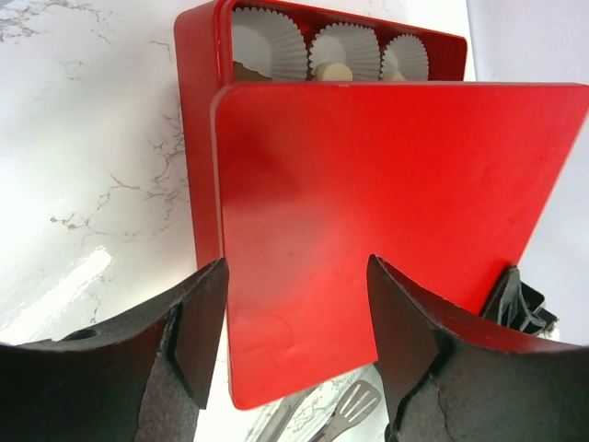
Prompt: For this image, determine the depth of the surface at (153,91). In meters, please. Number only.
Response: 0.22

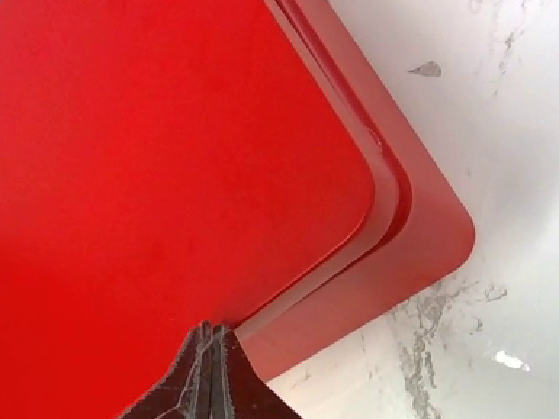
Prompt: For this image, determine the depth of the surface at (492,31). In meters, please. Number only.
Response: 0.20

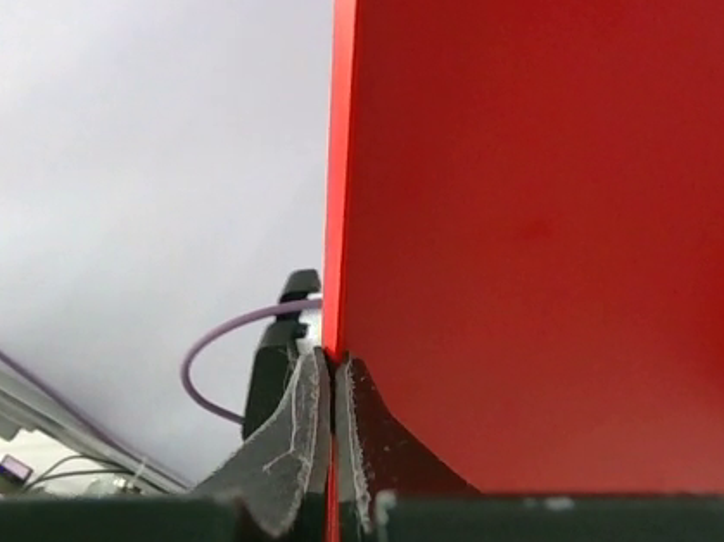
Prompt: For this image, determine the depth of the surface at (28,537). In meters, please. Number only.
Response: 0.03

